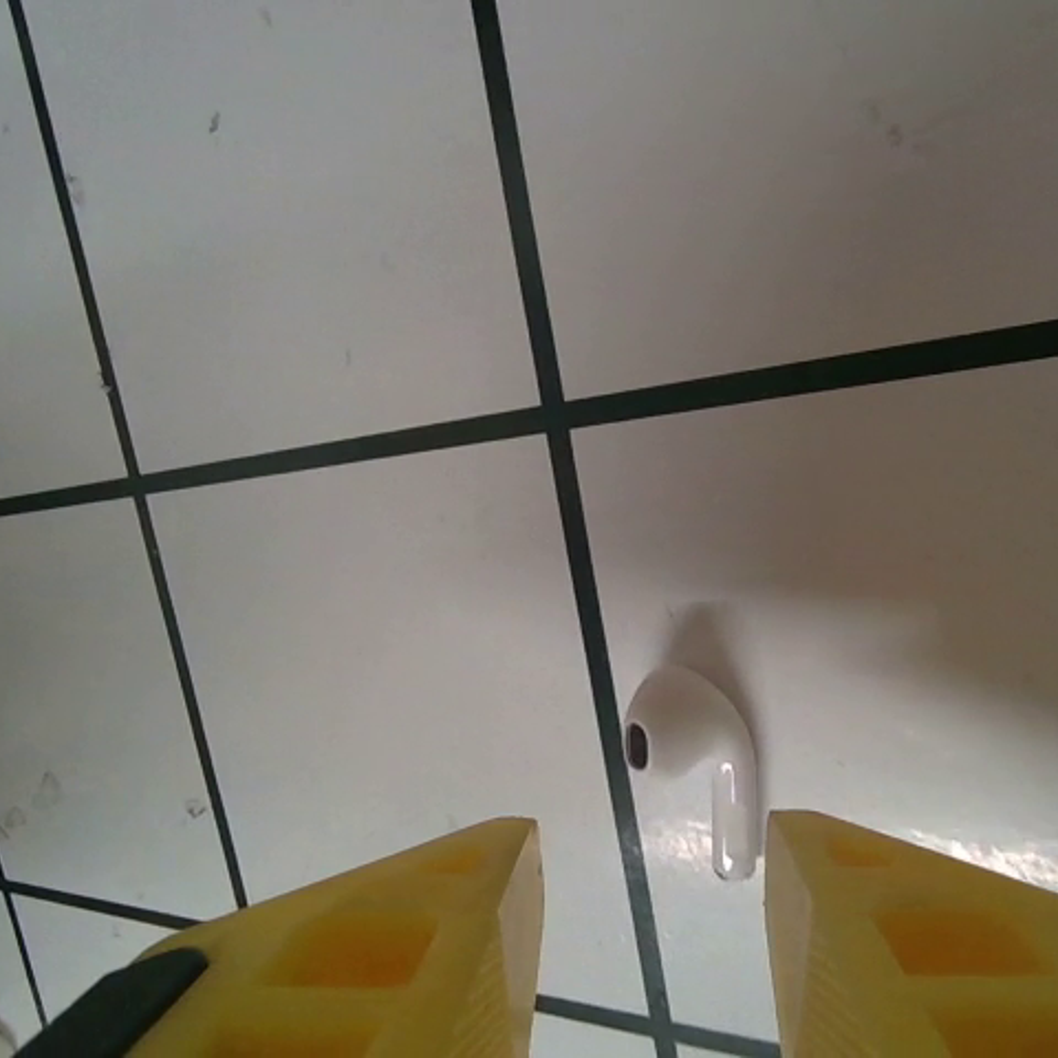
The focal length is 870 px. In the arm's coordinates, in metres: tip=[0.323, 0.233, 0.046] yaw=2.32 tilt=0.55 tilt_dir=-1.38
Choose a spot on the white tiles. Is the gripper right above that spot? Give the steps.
White tiles: at (966, 243)
Where the gripper would land: (757, 747)
Gap right in the picture ≈ 0.025 m
Gap up in the picture ≈ 0.065 m
Picture right, in the arm's axes = (cos(yaw), sin(yaw)) = (cos(2.32), sin(2.32)) = (-0.681, 0.732)
Picture up, in the arm's axes = (-sin(yaw), cos(yaw)) = (-0.732, -0.681)
Move = gap right × picture right + gap up × picture up = 0.025 × (-0.681, 0.732) + 0.065 × (-0.732, -0.681) = (-0.065, -0.026) m
Goal = tip + move = (0.323, 0.233) + (-0.065, -0.026) = (0.258, 0.207) m
Distance to move = √((-0.065)² + (-0.026)²) = 0.070 m
Lined up (within 0.02 m)? 0.070 ≥ 0.02, so no
